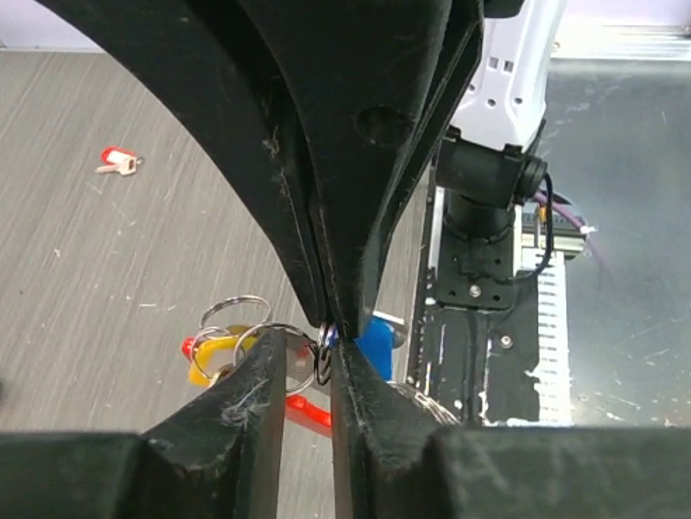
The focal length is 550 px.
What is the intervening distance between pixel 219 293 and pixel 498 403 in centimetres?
28.3

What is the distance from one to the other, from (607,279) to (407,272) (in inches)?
7.32

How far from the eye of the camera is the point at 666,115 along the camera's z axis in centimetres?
62.6

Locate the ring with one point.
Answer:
[325, 340]

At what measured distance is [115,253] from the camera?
58.3 cm

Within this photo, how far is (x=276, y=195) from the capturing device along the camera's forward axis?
0.327ft

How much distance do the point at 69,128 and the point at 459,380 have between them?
22.55 inches

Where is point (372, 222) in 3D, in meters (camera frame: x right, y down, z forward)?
(0.005, -0.007, 0.101)

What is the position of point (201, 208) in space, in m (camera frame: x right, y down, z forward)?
(-0.162, -0.057, 0.608)

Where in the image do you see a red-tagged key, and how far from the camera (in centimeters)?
[118, 160], 65.0 centimeters

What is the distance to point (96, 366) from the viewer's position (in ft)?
1.69

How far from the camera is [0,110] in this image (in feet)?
2.38

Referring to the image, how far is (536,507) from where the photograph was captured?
0.108ft

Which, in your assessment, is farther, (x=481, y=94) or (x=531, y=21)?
(x=481, y=94)

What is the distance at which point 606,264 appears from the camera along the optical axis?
53.4 cm

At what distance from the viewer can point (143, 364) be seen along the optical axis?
1.684 feet

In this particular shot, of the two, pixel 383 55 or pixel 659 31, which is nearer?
pixel 383 55

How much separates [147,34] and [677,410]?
0.51 metres

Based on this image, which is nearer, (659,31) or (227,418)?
(227,418)
